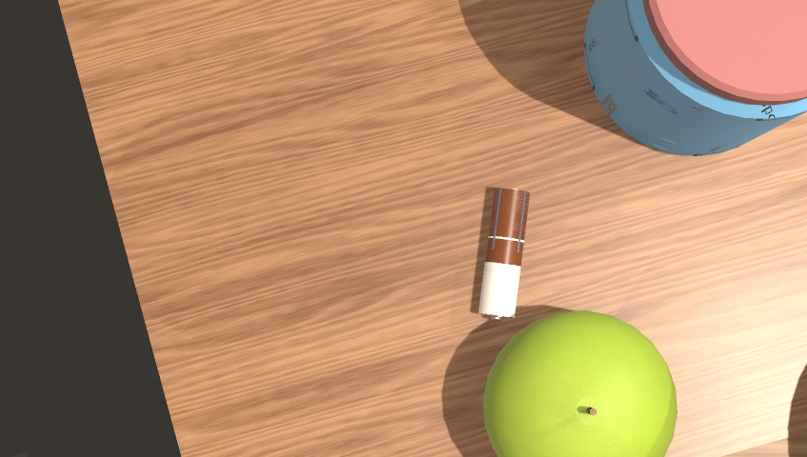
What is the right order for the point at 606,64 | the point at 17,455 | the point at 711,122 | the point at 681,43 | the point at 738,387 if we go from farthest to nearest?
the point at 17,455 → the point at 738,387 → the point at 606,64 → the point at 711,122 → the point at 681,43

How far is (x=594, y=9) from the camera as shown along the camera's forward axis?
2.262 ft

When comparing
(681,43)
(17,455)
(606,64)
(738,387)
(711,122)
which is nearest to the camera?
(681,43)

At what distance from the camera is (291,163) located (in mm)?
714

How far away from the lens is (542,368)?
2.131 ft

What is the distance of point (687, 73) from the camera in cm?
57.4

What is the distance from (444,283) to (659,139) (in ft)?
0.34

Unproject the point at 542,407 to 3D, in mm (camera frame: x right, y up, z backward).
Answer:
(50, -65, -646)

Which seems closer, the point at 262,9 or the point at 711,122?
the point at 711,122

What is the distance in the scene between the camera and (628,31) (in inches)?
23.58

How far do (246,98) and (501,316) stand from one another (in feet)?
0.44

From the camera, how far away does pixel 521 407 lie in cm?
65.0

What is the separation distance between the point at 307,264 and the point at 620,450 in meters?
0.15

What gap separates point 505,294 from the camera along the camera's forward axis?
698 mm

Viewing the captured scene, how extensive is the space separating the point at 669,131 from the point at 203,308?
196 mm

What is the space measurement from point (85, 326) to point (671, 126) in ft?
2.86

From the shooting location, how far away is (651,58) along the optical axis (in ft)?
1.92

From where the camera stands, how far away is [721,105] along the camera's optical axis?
58.3 cm

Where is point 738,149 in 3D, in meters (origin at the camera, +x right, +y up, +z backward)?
(0.133, 0.032, -0.717)

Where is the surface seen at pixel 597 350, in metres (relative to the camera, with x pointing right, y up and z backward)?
(0.070, -0.044, -0.650)

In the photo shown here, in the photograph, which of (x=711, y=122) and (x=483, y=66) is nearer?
(x=711, y=122)

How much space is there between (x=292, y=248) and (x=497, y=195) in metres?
0.08
